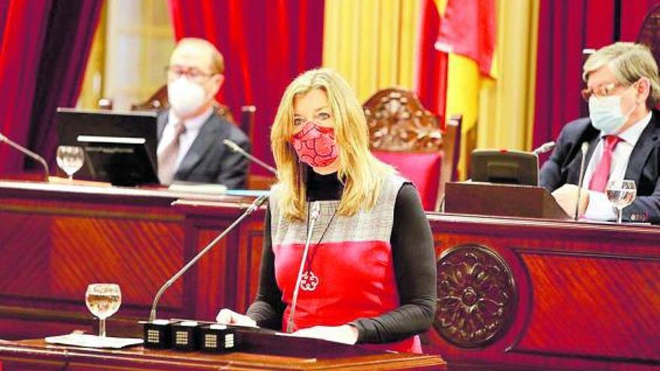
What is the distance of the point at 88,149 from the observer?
1193cm

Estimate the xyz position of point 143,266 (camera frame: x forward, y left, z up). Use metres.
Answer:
(10.70, 0.73, -0.32)

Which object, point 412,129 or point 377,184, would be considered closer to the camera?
point 377,184

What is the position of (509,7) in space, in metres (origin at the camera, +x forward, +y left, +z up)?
(13.80, -0.91, 0.90)

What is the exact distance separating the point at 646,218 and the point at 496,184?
0.63 metres

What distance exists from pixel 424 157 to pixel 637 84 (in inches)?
54.5

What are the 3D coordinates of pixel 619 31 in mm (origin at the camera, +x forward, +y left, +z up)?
(13398, -1416, 753)

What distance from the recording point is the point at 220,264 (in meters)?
9.94

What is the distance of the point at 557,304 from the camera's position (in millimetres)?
9297

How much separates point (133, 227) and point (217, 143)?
2254mm

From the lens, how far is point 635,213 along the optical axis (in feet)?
33.3

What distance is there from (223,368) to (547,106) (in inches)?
327

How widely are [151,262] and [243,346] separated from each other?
195 inches

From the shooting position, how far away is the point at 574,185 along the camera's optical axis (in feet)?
35.9

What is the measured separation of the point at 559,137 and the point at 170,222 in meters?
1.84

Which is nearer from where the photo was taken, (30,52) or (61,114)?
(61,114)

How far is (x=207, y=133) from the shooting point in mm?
13094

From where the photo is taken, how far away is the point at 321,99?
667cm

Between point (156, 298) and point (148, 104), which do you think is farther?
point (148, 104)

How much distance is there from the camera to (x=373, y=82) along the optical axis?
1420 centimetres

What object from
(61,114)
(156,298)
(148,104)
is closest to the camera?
(156,298)

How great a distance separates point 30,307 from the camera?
10969 mm

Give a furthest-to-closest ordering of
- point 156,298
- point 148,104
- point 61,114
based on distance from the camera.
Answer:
1. point 148,104
2. point 61,114
3. point 156,298
